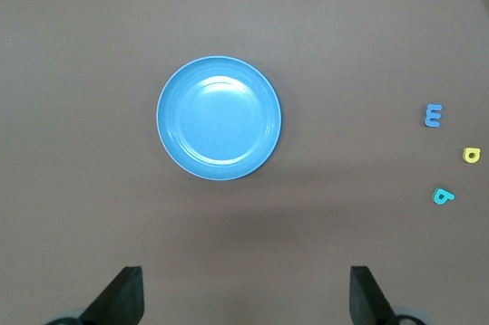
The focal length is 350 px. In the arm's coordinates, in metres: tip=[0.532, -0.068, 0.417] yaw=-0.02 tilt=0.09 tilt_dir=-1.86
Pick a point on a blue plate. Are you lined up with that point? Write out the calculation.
Blue plate: at (219, 109)
Where the gripper would land: (268, 137)
Error right in the picture ≈ -0.081 m
Error up in the picture ≈ 0.044 m
Picture right, in the arm's axes = (cos(yaw), sin(yaw)) = (cos(-0.02), sin(-0.02)) = (1.000, -0.020)
Picture up, in the arm's axes = (-sin(yaw), cos(yaw)) = (0.020, 1.000)
Move = error right · picture right + error up · picture up = -0.081 · (1.000, -0.020) + 0.044 · (0.020, 1.000) = (-0.080, 0.046) m
New position = tip + move = (0.532, -0.068) + (-0.080, 0.046) = (0.452, -0.022) m
Length of the move = √((-0.080)² + 0.046²) = 0.092 m
Lined up (within 0.02 m)? 0.092 ≥ 0.02, so no
